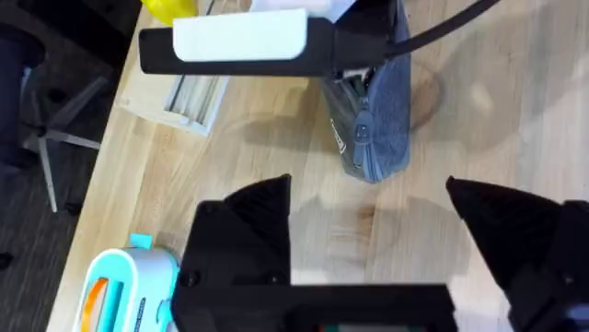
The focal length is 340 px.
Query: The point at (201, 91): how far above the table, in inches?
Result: The point at (201, 91) is 0.9 in above the table.
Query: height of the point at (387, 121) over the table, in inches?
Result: Measured up from the table, the point at (387, 121) is at 2.9 in.
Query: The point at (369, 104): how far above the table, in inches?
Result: The point at (369, 104) is 3.8 in above the table.
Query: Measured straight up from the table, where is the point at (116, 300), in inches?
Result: Measured up from the table, the point at (116, 300) is at 1.9 in.
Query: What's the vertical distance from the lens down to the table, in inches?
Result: The camera is 15.9 in above the table.
